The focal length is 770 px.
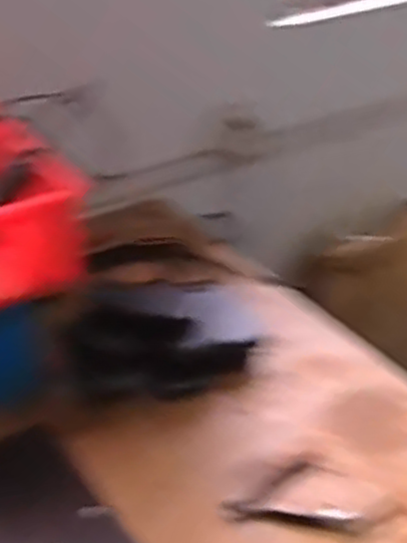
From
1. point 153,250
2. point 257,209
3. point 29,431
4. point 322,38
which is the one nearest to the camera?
point 29,431

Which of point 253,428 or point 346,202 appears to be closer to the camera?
point 253,428

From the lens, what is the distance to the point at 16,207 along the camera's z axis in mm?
873

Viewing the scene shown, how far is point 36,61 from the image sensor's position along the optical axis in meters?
1.310

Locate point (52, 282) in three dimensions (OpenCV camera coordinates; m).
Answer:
(-0.192, 0.014, 0.972)

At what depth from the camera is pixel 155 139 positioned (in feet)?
5.527

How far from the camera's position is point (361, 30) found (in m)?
1.845

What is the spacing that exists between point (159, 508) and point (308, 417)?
249 millimetres

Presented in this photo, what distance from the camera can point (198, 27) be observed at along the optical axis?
1.563 meters

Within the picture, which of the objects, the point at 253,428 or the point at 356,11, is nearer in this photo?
the point at 253,428

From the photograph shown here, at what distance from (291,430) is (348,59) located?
3.839 feet

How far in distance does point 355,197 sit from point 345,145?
19.7cm

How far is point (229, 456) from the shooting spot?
3.078ft

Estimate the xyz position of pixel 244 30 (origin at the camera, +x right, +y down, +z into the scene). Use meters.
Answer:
(0.082, -0.500, 1.645)

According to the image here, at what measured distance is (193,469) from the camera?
917mm

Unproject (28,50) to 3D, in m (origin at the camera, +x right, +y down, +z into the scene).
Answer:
(-0.290, -0.365, 1.275)

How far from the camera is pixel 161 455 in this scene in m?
0.937

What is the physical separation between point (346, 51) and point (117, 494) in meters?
1.327

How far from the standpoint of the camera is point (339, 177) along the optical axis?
7.112ft

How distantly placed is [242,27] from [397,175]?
0.780m

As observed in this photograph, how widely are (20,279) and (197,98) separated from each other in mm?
883

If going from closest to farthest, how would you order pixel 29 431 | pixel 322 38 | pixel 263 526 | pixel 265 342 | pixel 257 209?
pixel 263 526 → pixel 29 431 → pixel 265 342 → pixel 322 38 → pixel 257 209

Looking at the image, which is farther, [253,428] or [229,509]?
[253,428]
